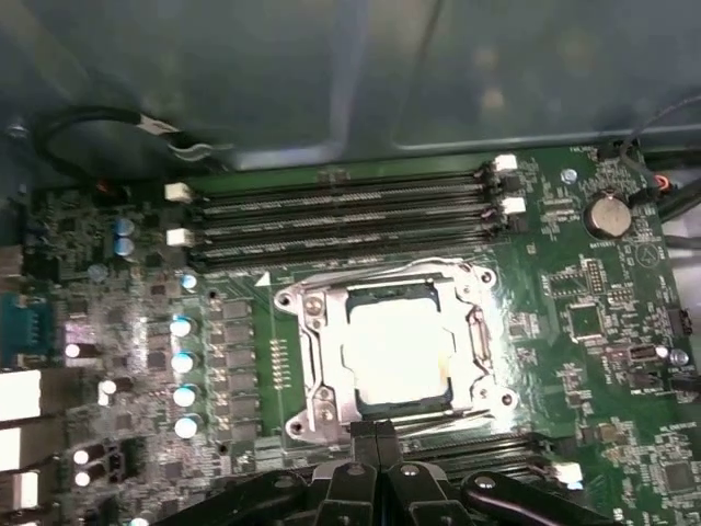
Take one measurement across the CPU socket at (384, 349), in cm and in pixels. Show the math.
Actual size ≈ 8.3 cm
Endpoints: (302, 362), (487, 334)
Size in pixels = sqrt((487 - 302)^2 + (362 - 334)^2) = 187 px
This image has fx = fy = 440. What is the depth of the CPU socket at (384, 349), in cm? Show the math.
Distance = focal length * actual size / size in pixels = 440 * 8.3 / 187 = 19.5 cm
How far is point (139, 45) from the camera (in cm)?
12.4
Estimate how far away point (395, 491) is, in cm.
9.9
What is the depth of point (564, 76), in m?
0.161
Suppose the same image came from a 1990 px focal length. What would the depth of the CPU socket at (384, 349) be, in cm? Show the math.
Distance = focal length * actual size / size in pixels = 1990 * 8.3 / 187 = 88.3 cm
